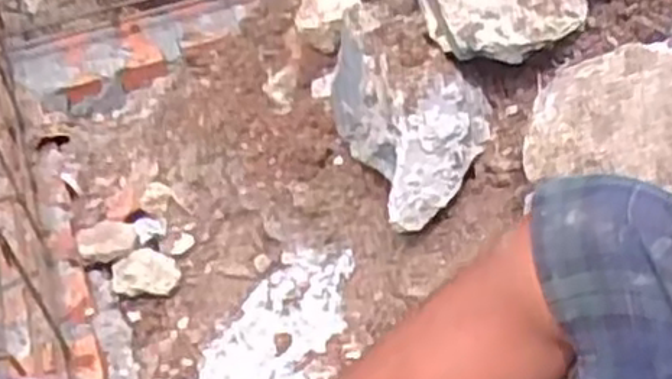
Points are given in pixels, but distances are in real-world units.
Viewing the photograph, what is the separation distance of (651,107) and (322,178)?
0.39 metres

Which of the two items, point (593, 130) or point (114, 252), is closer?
point (593, 130)

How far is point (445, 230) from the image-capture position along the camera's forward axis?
0.95 meters

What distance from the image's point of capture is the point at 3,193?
124.1 centimetres

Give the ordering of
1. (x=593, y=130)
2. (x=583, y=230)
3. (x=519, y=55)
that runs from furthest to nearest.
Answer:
(x=519, y=55) > (x=593, y=130) > (x=583, y=230)

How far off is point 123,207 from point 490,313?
0.70 metres

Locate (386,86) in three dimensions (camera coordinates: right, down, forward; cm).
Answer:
(5.0, -10.1, 92.4)

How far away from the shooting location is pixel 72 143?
1.36 metres

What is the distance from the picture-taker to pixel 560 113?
0.81 meters

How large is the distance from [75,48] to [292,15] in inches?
20.13

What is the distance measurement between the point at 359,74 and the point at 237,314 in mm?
315

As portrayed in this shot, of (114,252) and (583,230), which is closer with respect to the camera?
(583,230)

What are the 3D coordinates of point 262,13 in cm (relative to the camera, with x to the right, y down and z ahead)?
(-9.3, -22.7, 123.4)

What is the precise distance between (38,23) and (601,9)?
1.08 m

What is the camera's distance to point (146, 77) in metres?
1.51

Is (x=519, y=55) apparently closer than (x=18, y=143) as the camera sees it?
Yes

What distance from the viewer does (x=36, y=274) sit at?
114.2 cm

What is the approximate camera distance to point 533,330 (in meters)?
0.62

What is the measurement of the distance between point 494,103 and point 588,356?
39.8 centimetres

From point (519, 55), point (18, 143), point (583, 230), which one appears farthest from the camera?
point (18, 143)

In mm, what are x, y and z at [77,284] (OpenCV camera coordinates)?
(-288, 105, 1155)

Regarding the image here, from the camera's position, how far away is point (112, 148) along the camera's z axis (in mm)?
1345

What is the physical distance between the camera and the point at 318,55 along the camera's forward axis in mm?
1122
